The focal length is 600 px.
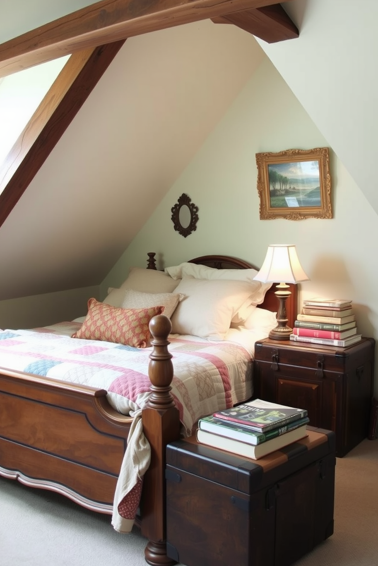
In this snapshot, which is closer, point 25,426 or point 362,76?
point 362,76

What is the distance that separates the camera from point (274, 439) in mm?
2344

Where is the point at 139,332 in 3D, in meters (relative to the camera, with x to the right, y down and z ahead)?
(-0.28, 0.29, 3.44)

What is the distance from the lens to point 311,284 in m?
4.05

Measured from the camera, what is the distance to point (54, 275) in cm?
482

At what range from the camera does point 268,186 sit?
416cm

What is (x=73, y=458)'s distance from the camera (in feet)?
8.87

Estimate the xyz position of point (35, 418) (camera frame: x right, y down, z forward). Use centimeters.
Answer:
(-73, 65, 285)

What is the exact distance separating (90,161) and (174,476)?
2251 millimetres

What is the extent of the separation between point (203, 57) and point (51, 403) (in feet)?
7.80

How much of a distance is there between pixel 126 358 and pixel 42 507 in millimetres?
817

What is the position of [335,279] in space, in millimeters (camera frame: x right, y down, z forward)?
(967, -21, 3951)

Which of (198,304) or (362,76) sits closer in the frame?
(362,76)

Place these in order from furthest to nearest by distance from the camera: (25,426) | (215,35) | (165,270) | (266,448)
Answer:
(165,270) → (215,35) → (25,426) → (266,448)

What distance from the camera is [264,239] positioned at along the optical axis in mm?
4262

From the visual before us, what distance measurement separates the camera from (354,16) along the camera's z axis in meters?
2.22

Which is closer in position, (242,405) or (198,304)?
(242,405)

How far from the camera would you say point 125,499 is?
2.40 meters

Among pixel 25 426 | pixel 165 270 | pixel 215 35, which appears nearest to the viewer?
pixel 25 426

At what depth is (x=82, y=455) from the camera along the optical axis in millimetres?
2668

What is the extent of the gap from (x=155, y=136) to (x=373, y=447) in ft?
8.16

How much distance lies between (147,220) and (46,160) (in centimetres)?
141

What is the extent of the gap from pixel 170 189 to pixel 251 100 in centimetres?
96
